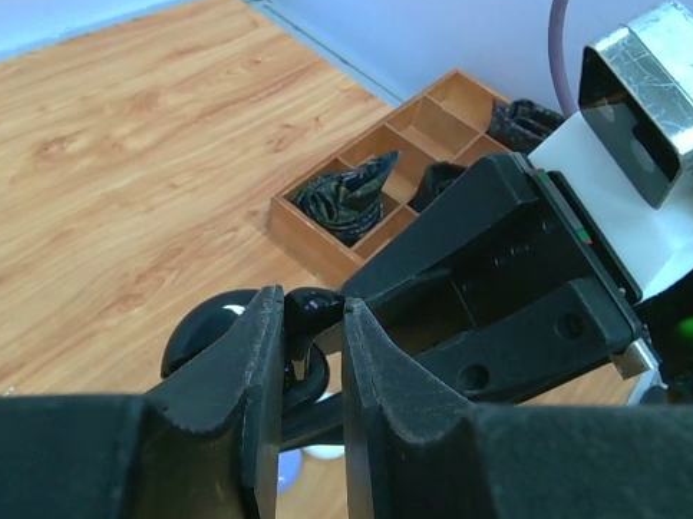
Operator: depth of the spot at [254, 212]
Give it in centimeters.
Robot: I'd say 54.8 centimeters.
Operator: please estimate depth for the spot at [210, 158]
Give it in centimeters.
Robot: Roughly 57.8 centimeters from the viewpoint.
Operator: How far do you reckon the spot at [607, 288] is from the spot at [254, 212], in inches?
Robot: My estimate is 16.5 inches.
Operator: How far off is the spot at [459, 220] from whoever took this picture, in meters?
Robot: 0.183 meters, roughly.
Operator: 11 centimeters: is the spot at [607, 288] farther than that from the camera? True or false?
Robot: True.
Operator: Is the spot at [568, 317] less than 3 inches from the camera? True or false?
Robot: False.
